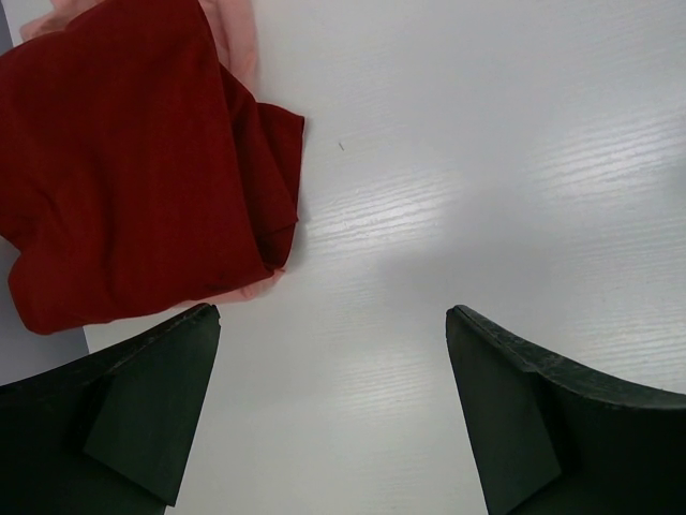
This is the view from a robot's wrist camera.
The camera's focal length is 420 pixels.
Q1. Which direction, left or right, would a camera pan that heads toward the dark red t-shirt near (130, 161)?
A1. left

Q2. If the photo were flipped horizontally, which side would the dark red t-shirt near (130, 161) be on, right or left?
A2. right

